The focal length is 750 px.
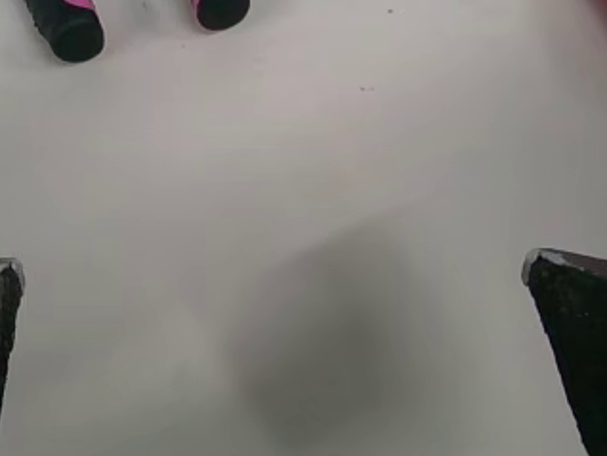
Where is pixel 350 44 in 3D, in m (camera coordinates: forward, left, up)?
(0.172, -0.010, 0.042)

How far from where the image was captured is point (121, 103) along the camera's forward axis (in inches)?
5.98

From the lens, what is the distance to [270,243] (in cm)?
14.1

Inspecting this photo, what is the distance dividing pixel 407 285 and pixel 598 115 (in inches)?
2.69

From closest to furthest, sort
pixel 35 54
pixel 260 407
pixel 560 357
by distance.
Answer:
pixel 560 357, pixel 260 407, pixel 35 54

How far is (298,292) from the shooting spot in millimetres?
137

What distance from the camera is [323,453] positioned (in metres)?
0.123

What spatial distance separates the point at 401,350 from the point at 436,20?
0.284 feet

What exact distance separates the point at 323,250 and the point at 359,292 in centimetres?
1.0

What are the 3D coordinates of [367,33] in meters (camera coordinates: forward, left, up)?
(0.175, -0.014, 0.045)

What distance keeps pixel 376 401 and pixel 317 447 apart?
1.3 cm

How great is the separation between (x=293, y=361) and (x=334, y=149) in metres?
0.047

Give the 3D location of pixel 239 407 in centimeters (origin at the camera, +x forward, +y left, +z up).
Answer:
(12.4, 1.1, -2.9)

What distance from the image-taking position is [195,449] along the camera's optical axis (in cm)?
11.9

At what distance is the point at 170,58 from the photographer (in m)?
0.160

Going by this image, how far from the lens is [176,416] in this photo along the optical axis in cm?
12.1

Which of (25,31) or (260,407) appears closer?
(260,407)

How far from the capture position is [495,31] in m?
0.184

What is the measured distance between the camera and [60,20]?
0.488ft

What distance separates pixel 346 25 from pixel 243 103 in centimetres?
3.5

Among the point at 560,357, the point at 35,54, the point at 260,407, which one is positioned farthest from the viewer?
the point at 35,54

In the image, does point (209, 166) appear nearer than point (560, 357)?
No
